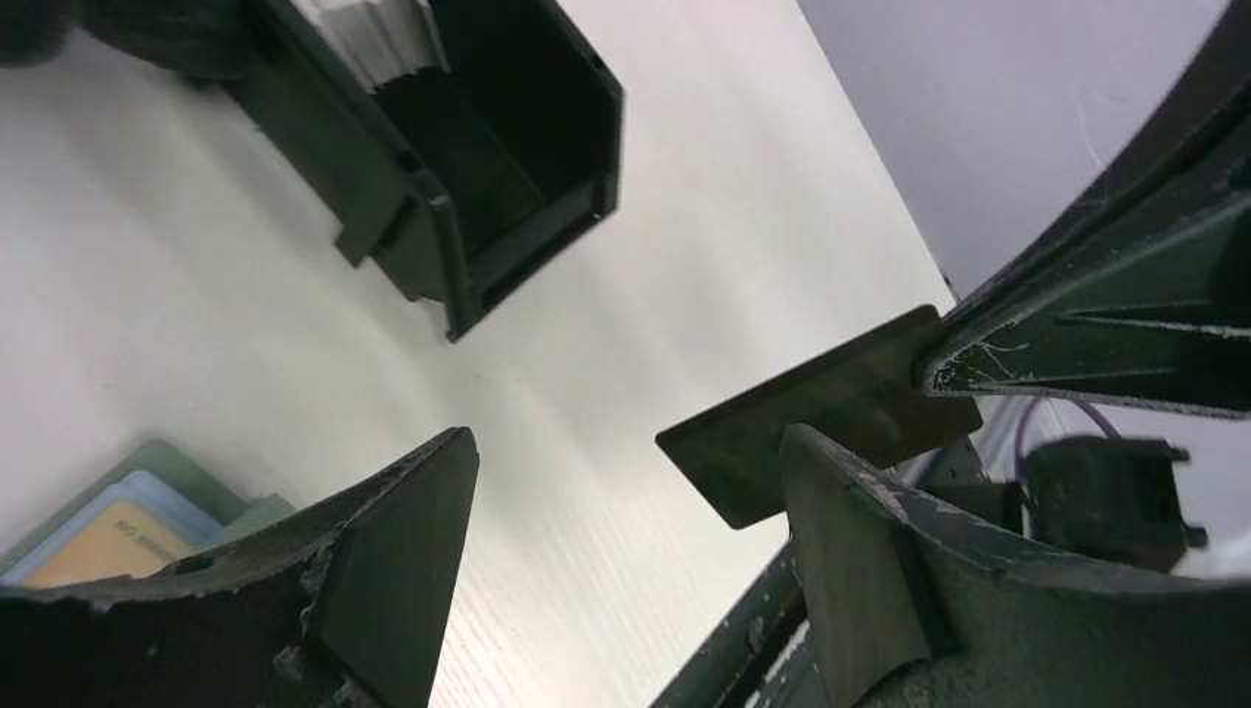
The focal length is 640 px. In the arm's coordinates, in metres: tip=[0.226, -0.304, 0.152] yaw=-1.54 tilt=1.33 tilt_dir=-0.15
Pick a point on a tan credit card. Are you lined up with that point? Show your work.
Tan credit card: pixel (123, 545)
Spot straight below the gripper: (425, 514)
Offset right in the picture ≈ -0.095 m
Offset up in the picture ≈ -0.019 m
Picture right, in the arm's axes = (cos(yaw), sin(yaw)) = (cos(-1.54), sin(-1.54)) = (0.031, -1.000)
Picture up, in the arm's axes = (-sin(yaw), cos(yaw)) = (1.000, 0.031)
Move = offset right × picture right + offset up × picture up = -0.095 × (0.031, -1.000) + (-0.019) × (1.000, 0.031) = (-0.022, 0.094) m
New position = tip + move = (0.226, -0.304) + (-0.022, 0.094) = (0.204, -0.210) m
Length of the move = √((-0.022)² + 0.094²) = 0.097 m
Lined up (within 0.02 m)? 0.097 ≥ 0.02, so no
